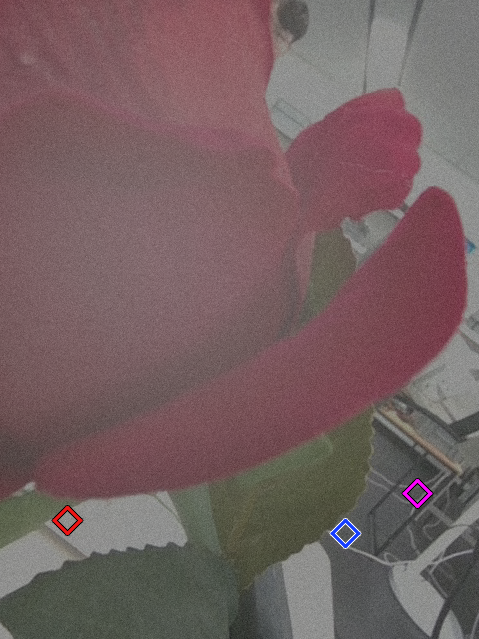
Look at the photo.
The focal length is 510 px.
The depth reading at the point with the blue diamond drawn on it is 289.3 cm.
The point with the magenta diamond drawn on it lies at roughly 389.1 cm from the camera.
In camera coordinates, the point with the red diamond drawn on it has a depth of 56.7 cm.
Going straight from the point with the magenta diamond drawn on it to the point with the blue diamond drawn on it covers 125.4 cm.
